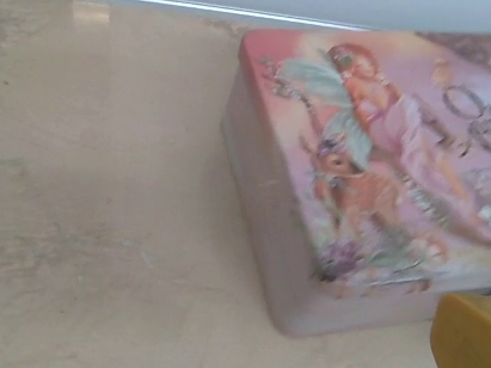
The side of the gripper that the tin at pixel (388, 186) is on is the right.
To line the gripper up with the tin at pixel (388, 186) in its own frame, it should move 4.0 inches to the right and 2.1 inches down.
